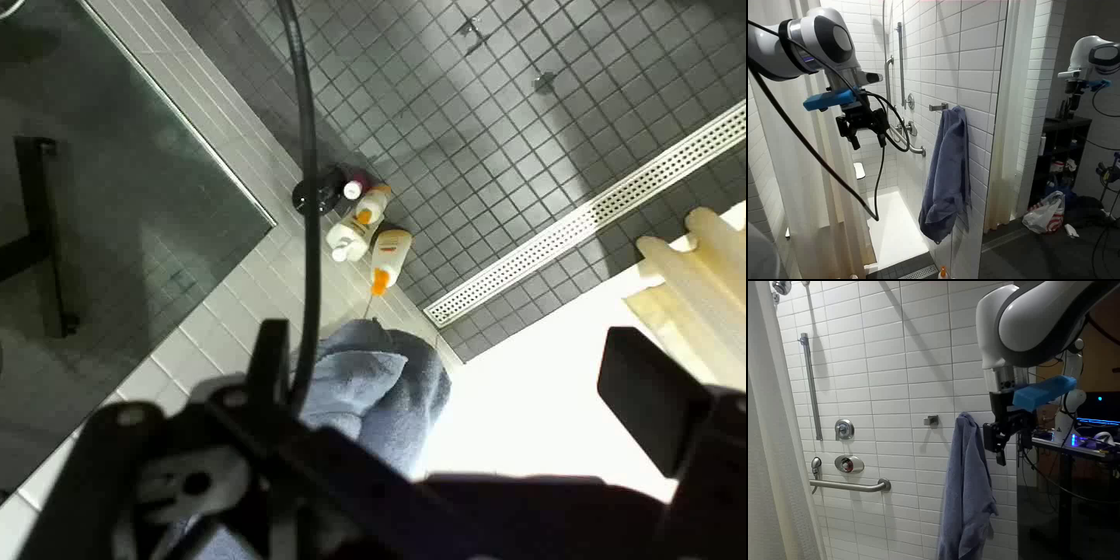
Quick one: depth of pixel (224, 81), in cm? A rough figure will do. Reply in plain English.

Roughly 129 cm from the viewpoint.

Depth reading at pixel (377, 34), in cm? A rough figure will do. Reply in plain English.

I'd estimate 122 cm.

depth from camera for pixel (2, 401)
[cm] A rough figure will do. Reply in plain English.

That's 180 cm.

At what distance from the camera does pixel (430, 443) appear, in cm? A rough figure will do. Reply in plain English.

Somewhere near 75 cm.

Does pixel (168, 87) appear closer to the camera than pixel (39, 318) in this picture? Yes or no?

Yes

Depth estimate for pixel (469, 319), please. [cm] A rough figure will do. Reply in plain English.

It's about 146 cm away.

